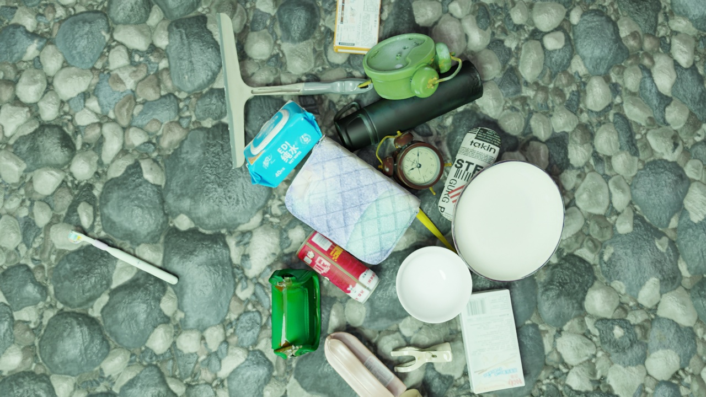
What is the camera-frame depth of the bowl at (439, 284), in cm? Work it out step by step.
Opposite edges: (434, 246), (434, 323)
True size across the line of sight ≈ 12.4 cm
Apparent size = 323 - 246 = 77 px
Focal length ≈ 510 px
Depth = focal length · true size / apparent size = 510 · 12.4 / 77 = 82.1 cm
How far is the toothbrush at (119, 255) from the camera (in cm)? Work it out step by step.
Opposite edges: (68, 234), (178, 280)
True size across the line of sight ≈ 19.4 cm
Apparent size = √((178 - 68)² + (280 - 234)²) = 119 px
Depth = focal length · true size / apparent size = 510 · 19.4 / 119 = 83.1 cm
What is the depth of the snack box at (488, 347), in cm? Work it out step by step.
Opposite edges: (482, 291), (498, 390)
True size across the line of sight ≈ 16.3 cm
Apparent size = √((498 - 482)² + (390 - 291)²) = 100 px
Depth = focal length · true size / apparent size = 510 · 16.3 / 100 = 83.1 cm
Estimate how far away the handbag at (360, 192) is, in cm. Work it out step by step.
Opposite edges: (299, 169), (401, 237)
True size across the line of sight ≈ 19.4 cm
Apparent size = √((401 - 299)² + (237 - 169)²) = 123 px
Depth = focal length · true size / apparent size = 510 · 19.4 / 123 = 80.4 cm
